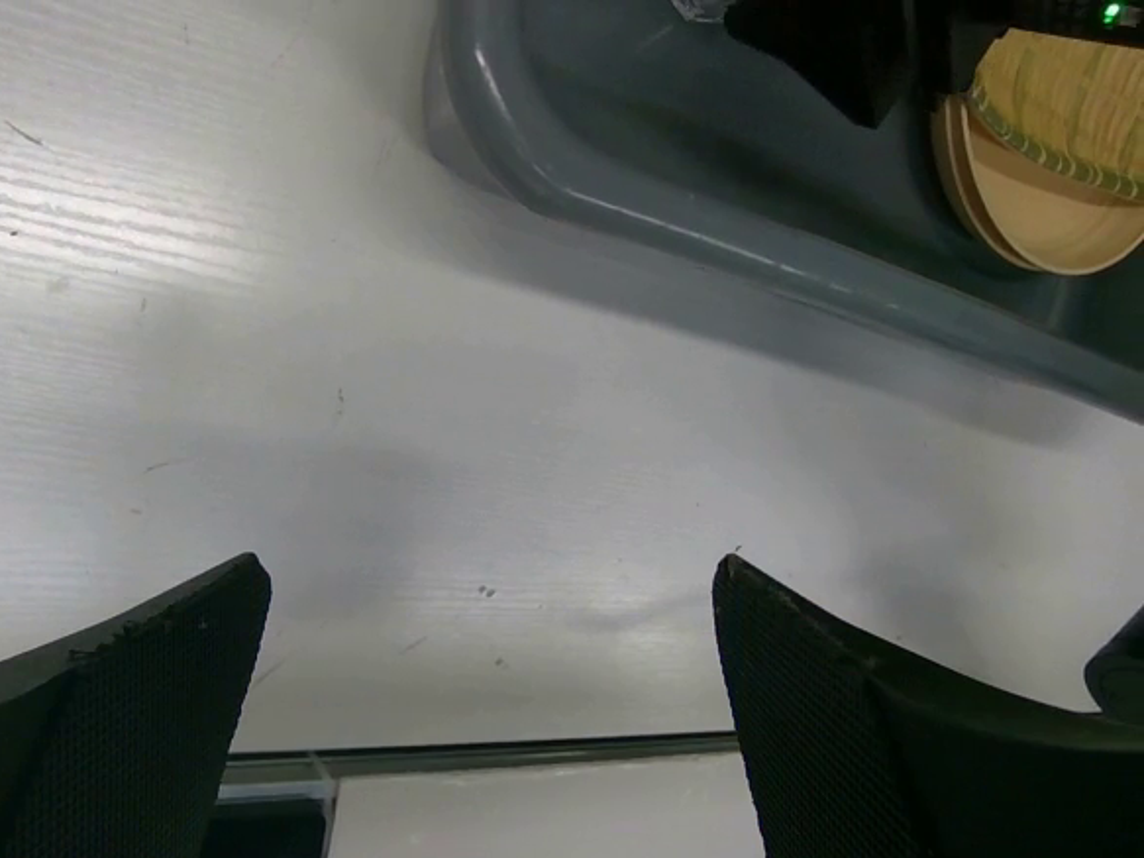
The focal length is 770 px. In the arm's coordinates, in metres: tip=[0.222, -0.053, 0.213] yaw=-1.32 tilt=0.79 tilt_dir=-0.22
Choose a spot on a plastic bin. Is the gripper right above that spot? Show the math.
Plastic bin: at (623, 118)
Where the gripper would land: (305, 432)
Offset right in the image ~ 0.150 m
Offset up in the image ~ 0.141 m
Image right, in the arm's axes = (cos(yaw), sin(yaw)) = (cos(-1.32), sin(-1.32)) = (0.248, -0.969)
Image up, in the arm's axes = (-sin(yaw), cos(yaw)) = (0.969, 0.248)
Move = offset right * image right + offset up * image up = 0.150 * (0.248, -0.969) + 0.141 * (0.969, 0.248) = (0.174, -0.110) m
Goal = tip + move = (0.222, -0.053) + (0.174, -0.110) = (0.396, -0.163) m
Distance to move = sqrt(0.174**2 + (-0.110)**2) = 0.206 m
Lined up (within 0.02 m)? 0.206 >= 0.02, so no
